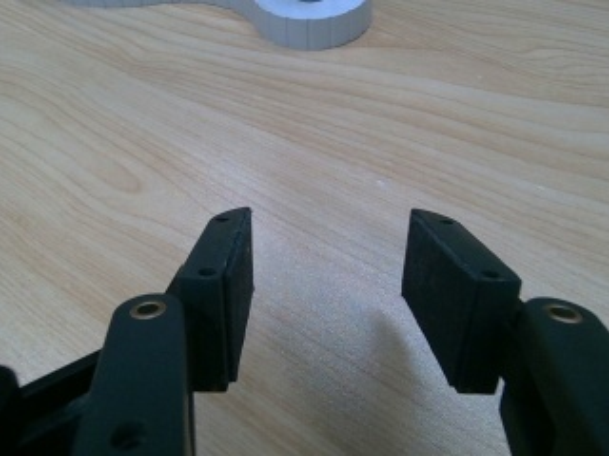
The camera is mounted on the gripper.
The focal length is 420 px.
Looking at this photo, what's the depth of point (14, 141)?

0.165 meters

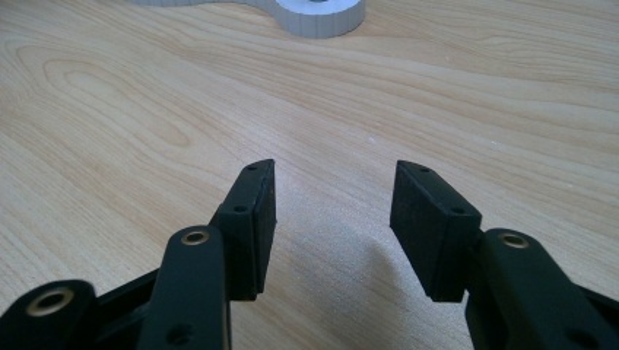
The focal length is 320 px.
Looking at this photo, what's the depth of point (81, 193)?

0.138 meters

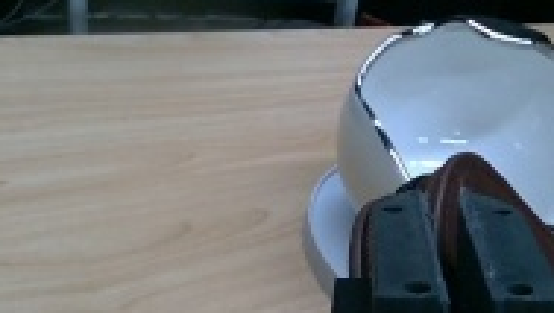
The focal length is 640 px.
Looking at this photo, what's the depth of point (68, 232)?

0.319 meters

